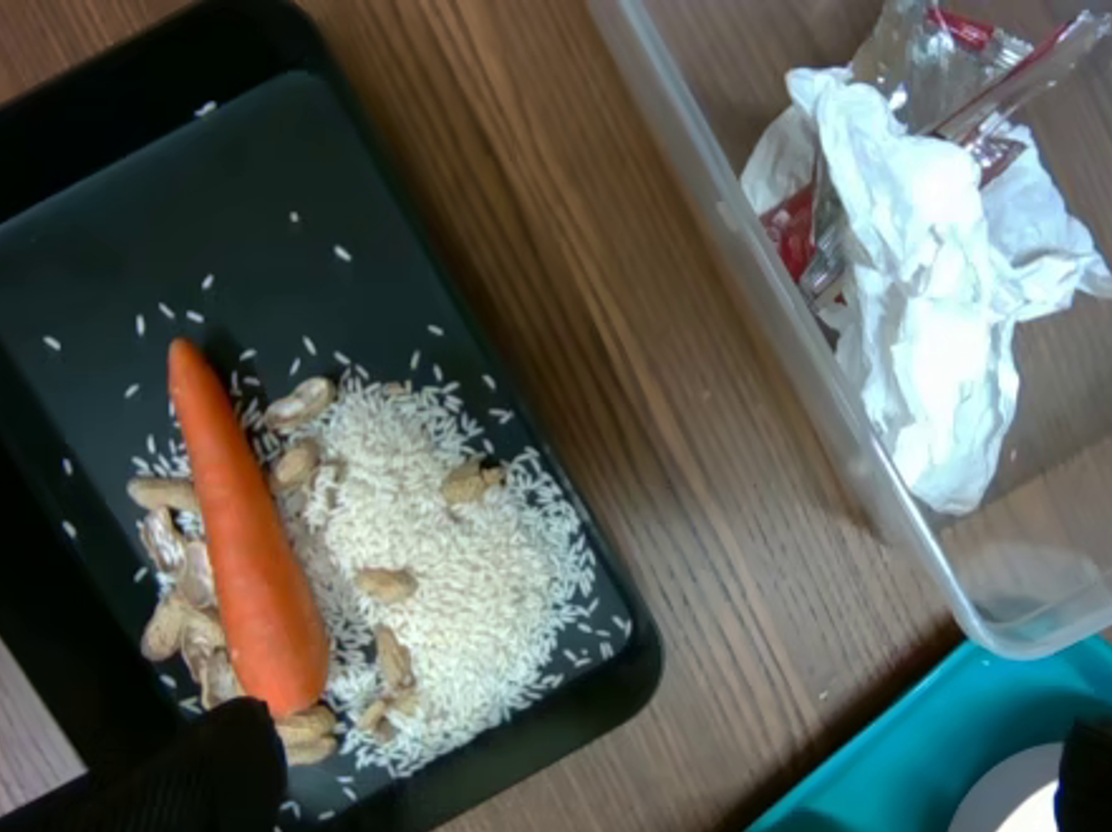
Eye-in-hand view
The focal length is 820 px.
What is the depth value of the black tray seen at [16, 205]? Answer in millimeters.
Looks like 286 millimeters.
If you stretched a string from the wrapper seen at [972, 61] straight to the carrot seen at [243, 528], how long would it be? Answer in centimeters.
About 30.3 centimeters apart.
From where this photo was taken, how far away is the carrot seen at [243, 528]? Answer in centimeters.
27.9 centimeters.
